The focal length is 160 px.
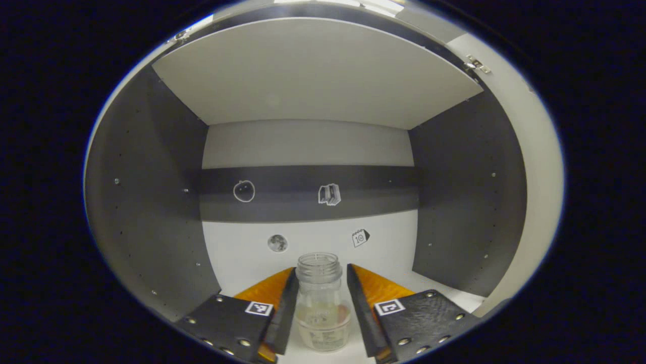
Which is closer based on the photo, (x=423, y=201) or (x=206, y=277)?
(x=206, y=277)

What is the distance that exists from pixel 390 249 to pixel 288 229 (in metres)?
0.250

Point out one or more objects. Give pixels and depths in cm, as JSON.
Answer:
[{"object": "cabinet shelf", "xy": [243, 257], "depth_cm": 27.4}]

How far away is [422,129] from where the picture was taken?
0.330 m

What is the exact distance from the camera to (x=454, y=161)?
0.808 ft

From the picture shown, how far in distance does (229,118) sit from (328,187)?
272 mm

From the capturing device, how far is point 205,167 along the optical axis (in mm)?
277

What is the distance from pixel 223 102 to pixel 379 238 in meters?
0.456

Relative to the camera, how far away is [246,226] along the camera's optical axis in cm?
28.4

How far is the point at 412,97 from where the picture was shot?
228mm

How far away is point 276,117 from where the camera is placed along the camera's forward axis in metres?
0.304

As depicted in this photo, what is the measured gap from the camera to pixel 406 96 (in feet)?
0.750

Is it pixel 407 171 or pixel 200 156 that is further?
pixel 407 171

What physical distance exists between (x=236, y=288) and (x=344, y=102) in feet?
1.670

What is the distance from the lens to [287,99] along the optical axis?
24.6 cm

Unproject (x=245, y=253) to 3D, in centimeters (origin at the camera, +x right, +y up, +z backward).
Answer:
(-15.9, -16.1, -27.7)

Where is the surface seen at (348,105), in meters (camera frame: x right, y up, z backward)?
(0.051, 0.173, -0.278)
